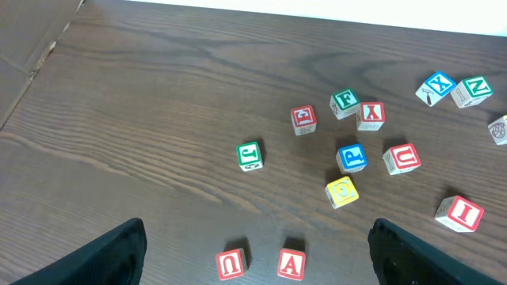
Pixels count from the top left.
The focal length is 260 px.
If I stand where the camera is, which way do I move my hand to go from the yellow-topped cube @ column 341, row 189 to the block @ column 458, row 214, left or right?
right
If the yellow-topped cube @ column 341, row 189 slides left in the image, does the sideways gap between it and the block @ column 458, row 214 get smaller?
no
